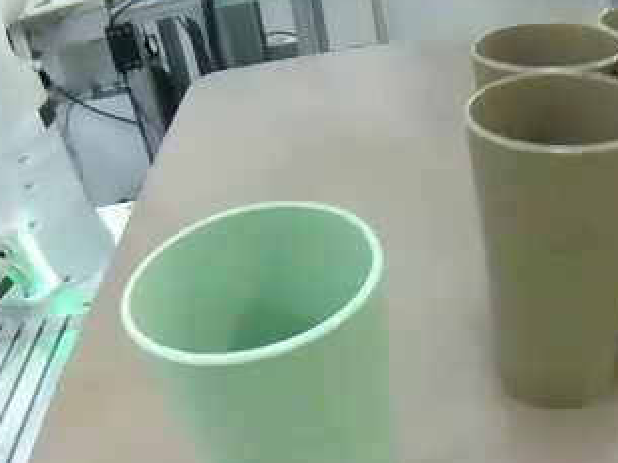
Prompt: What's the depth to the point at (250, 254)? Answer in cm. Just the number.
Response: 28.1

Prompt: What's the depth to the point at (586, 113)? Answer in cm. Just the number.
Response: 34.0

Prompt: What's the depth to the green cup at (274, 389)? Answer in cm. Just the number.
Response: 20.9

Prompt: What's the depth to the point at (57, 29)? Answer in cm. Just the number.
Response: 235.8

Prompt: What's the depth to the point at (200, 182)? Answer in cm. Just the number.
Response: 68.2

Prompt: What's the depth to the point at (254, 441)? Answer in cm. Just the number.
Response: 22.5

